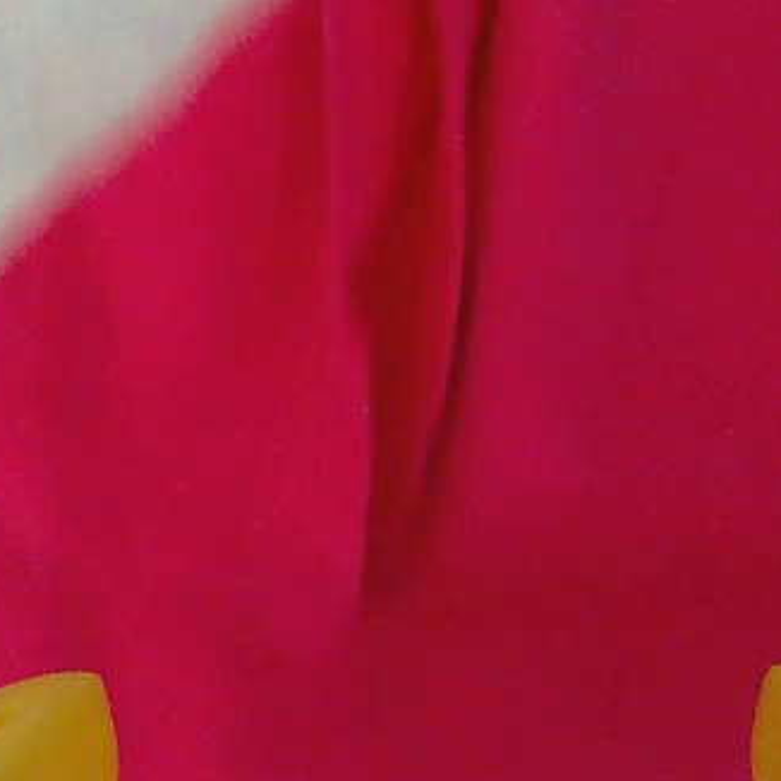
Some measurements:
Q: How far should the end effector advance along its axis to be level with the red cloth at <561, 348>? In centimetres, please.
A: The fingertips would draw even with the red cloth at <561, 348> after a forward move of 6.8 cm.
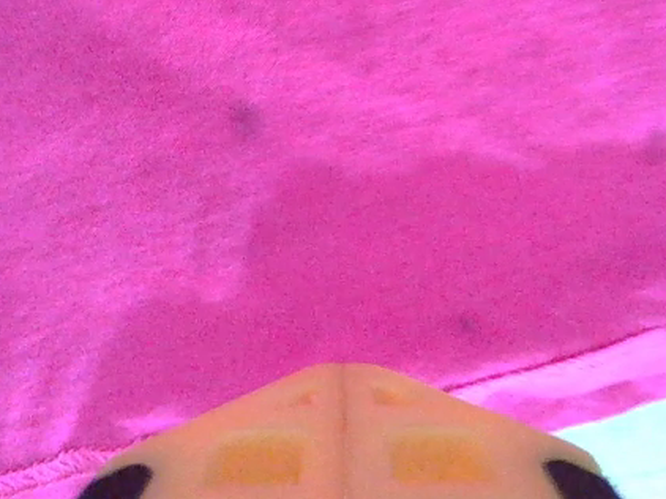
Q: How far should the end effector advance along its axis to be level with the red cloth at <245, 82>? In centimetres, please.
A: The fingertips would draw even with the red cloth at <245, 82> after a forward move of 3.8 cm.
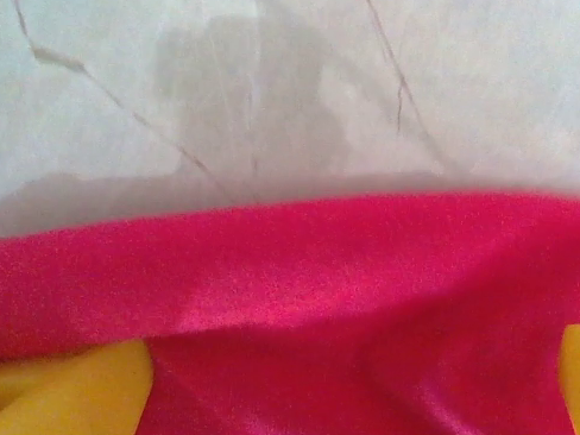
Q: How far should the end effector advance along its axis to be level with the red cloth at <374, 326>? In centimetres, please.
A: The fingertips would draw even with the red cloth at <374, 326> after a forward move of 0.8 cm.
